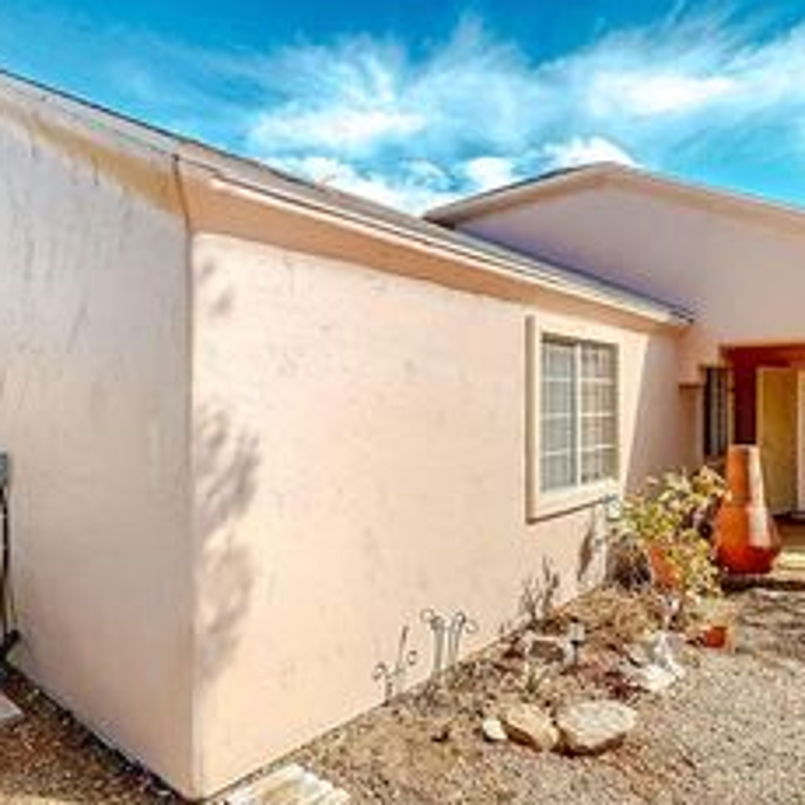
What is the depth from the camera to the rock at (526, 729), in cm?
405.9
